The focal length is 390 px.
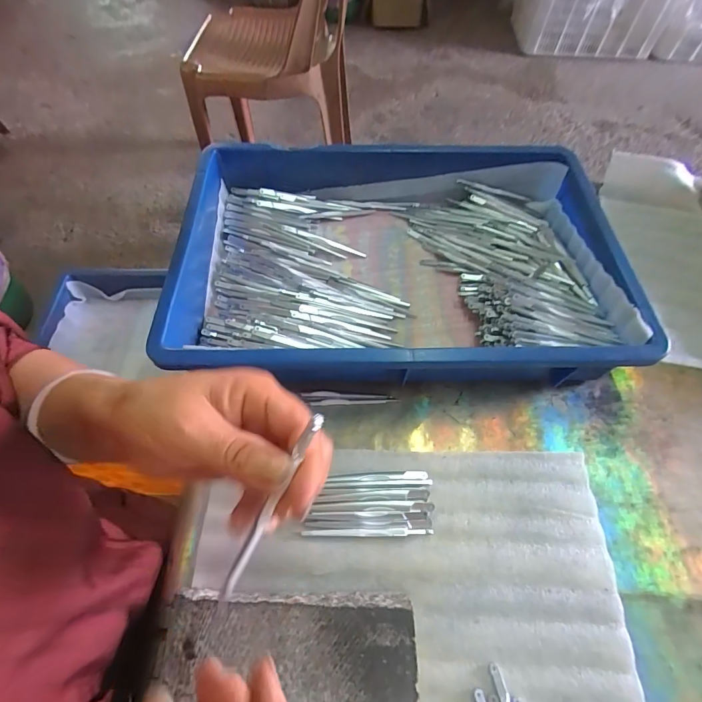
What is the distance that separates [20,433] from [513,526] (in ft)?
1.148

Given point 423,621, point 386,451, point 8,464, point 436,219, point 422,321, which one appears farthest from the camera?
point 436,219

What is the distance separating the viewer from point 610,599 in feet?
0.965

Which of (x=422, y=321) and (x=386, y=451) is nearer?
(x=386, y=451)

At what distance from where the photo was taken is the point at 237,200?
482 millimetres

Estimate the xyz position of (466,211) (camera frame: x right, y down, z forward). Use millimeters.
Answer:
(143, -173, 485)

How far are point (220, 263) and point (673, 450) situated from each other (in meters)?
0.487

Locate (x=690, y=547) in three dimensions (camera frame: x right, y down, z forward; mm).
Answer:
(273, 158, 315)

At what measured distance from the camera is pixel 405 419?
1.207 feet

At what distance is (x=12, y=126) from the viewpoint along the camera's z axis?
5.193 feet

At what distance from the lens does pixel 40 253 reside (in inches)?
47.18

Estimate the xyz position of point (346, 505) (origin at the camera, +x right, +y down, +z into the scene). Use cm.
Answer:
(-0.4, 12.7, 32.2)

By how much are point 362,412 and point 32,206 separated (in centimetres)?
159.0

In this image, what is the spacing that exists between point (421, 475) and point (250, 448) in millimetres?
197

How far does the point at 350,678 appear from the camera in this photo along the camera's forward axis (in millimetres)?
227

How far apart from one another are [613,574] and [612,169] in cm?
47.6

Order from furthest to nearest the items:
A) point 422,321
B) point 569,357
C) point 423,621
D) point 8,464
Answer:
1. point 422,321
2. point 569,357
3. point 423,621
4. point 8,464

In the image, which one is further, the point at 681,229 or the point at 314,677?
the point at 681,229

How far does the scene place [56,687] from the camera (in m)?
0.189

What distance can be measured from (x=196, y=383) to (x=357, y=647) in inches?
7.23

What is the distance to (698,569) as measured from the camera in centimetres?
30.7

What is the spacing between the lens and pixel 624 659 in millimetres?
276
